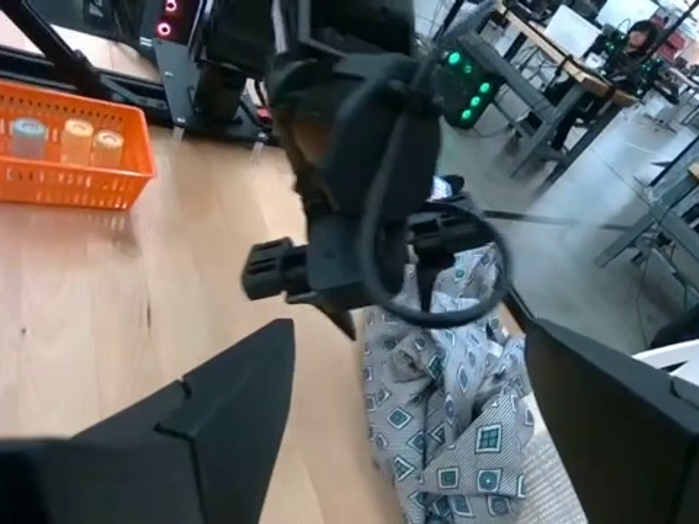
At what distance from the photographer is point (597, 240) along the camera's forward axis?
3.30 m

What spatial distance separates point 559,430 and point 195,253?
0.44m

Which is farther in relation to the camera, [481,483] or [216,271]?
[216,271]

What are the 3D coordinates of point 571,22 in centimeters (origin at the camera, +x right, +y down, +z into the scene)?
(166.1, -178.9, 340.3)

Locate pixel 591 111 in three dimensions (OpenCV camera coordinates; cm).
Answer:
(190.0, -117.9, 357.1)

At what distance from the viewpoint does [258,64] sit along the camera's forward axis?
0.57 meters

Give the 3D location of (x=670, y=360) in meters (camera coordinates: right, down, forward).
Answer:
(0.263, 0.080, 0.371)

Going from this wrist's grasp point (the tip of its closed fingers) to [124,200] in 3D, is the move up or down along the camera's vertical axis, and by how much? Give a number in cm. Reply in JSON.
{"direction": "up", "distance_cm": 7.8}

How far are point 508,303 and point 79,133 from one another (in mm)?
571

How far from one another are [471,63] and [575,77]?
2.648ft

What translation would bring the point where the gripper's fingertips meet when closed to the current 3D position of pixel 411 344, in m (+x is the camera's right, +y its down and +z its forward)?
(0.041, 0.058, 0.323)

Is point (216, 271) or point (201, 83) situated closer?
point (216, 271)

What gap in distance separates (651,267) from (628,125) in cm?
177.0

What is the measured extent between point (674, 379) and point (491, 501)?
29.4cm

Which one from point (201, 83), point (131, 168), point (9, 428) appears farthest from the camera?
point (201, 83)

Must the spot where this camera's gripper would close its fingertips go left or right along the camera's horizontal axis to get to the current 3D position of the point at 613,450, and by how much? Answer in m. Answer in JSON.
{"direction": "right", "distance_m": 0.026}

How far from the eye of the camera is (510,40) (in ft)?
12.38

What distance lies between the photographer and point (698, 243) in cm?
271.7

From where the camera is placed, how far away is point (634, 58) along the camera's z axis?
3389 millimetres

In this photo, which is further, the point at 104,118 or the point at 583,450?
the point at 104,118

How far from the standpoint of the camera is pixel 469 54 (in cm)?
364.4

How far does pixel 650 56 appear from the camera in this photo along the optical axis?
343.0 cm

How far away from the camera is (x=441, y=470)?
0.34 m

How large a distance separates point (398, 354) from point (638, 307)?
299.4 centimetres

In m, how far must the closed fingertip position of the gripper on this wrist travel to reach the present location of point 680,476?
0.06

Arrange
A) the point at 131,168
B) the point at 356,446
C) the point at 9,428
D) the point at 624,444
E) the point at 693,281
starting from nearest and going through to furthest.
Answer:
the point at 624,444, the point at 9,428, the point at 356,446, the point at 131,168, the point at 693,281

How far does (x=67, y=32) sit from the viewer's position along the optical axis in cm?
64.3
